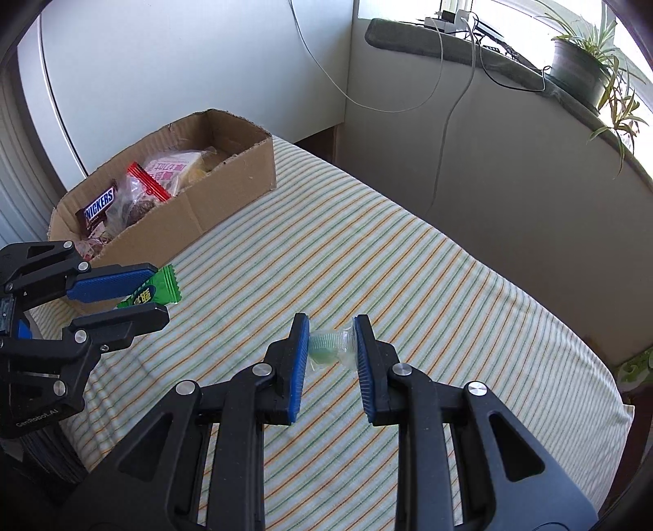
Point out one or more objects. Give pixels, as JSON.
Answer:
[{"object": "clear wrapped sweet", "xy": [328, 347]}]

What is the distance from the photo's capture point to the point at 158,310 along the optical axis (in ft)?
0.313

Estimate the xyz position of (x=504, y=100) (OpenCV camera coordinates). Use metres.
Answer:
(0.332, -0.294, 0.306)

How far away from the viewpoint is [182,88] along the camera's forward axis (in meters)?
0.286

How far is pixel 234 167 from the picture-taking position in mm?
203

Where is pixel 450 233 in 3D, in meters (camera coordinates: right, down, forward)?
(0.325, -0.065, 0.593)

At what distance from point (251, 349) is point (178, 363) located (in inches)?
2.42

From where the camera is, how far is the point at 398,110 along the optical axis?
0.494 meters

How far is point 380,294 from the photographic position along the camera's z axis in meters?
0.200

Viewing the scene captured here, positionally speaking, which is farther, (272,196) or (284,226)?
(272,196)

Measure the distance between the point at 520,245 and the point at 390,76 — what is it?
48.7 centimetres

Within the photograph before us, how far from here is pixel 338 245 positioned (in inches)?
8.89

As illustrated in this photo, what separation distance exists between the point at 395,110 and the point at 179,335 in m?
0.595

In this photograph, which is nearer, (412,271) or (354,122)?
(412,271)

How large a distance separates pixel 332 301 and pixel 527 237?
511mm

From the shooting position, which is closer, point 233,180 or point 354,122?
point 233,180

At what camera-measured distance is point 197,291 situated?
0.636ft

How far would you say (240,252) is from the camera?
218 mm
